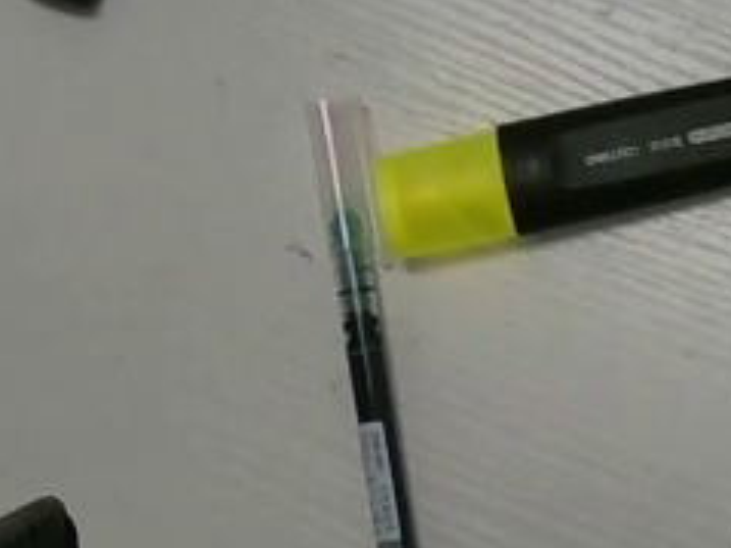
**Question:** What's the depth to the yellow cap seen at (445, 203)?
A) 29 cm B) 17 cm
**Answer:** A

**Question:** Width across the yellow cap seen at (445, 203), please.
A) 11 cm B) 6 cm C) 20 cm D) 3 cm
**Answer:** D

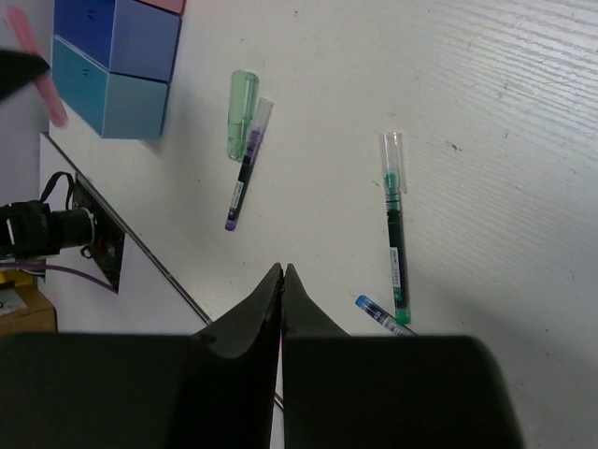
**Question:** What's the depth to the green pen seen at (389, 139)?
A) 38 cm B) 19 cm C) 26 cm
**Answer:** C

